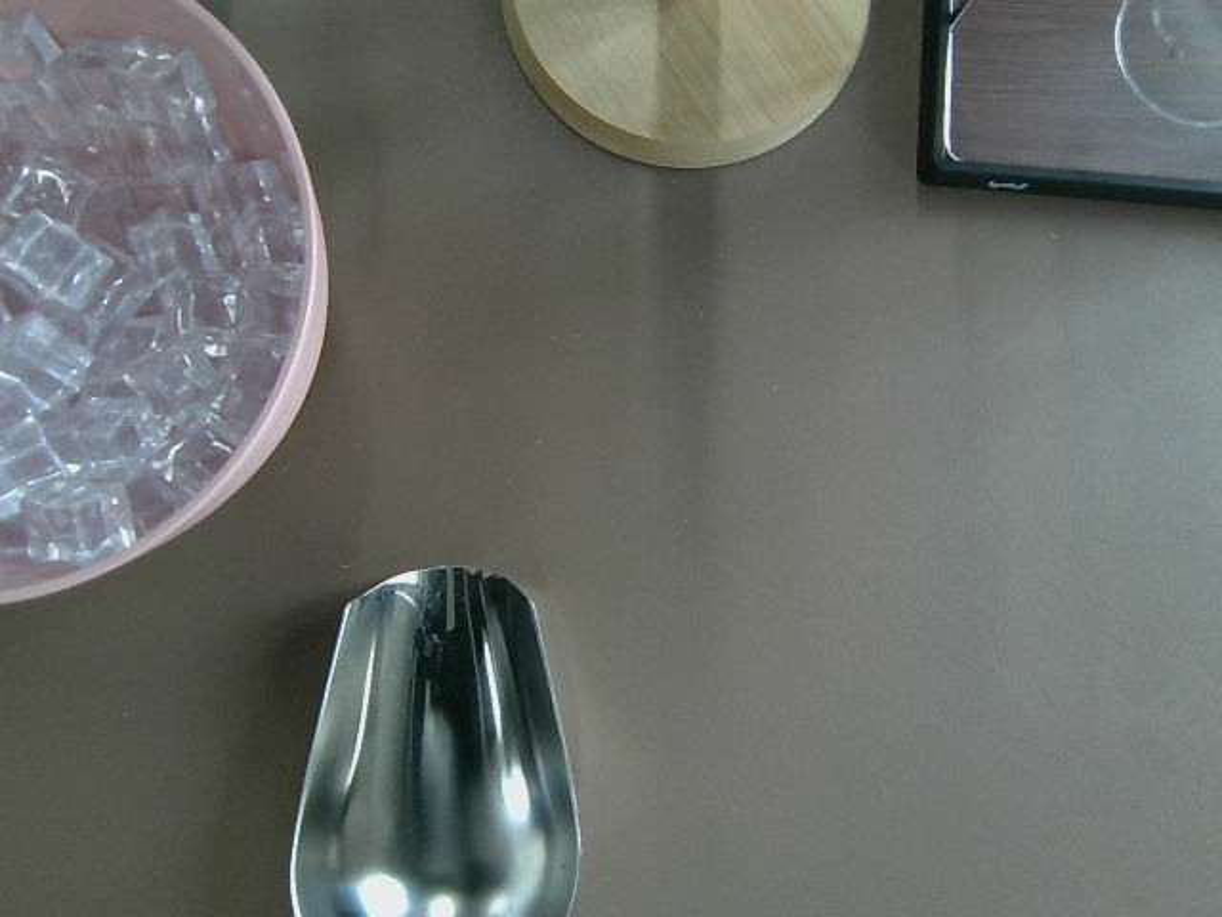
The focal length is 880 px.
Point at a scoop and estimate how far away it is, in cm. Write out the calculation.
Position in the image: (440, 803)
Edges: (314, 742), (562, 742)
Size in pixels = 562 - 314 = 248 px
Real size ≈ 8.6 cm
Distance = focal length * real size / size in pixels = 880 * 8.6 / 248 = 30.5 cm
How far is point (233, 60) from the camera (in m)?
0.269
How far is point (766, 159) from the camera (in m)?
0.362
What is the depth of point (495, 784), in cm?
31.1
